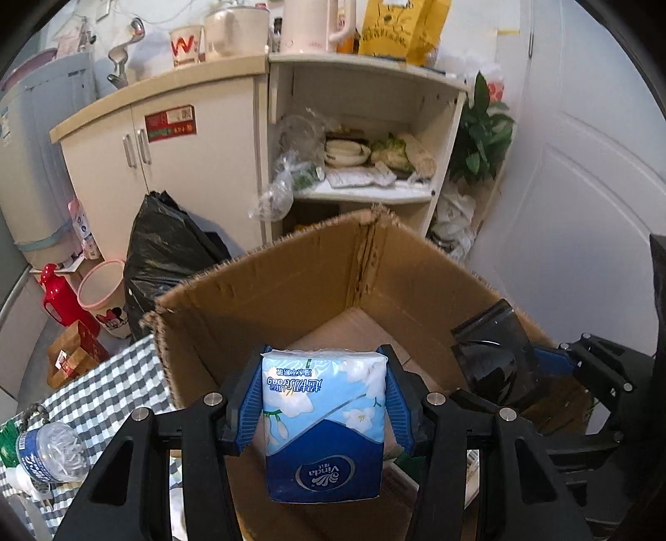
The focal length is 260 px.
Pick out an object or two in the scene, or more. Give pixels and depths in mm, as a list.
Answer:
- cardboard box (267, 287): 212 mm
- tissue pack (323, 420): 90 mm

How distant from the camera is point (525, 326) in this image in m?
0.157

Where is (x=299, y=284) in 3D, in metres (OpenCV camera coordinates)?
(-0.022, -0.002, 0.238)

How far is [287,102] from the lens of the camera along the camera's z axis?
0.621 metres

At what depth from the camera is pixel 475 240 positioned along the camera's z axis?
36.76 inches

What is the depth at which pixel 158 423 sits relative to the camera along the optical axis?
0.211 feet

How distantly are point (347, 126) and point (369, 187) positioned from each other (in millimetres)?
349

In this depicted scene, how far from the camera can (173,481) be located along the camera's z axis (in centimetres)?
13.9

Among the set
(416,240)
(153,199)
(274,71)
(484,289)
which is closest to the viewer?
(484,289)

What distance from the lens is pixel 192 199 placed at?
0.597 metres

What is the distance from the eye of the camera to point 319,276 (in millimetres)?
250

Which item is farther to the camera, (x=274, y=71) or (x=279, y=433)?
(x=274, y=71)

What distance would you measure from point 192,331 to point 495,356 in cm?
21.0

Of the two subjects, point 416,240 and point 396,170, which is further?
point 396,170

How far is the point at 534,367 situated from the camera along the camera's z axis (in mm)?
103

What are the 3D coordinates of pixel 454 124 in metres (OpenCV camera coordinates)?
(0.345, -0.425, 0.510)

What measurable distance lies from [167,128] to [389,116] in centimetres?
73.9
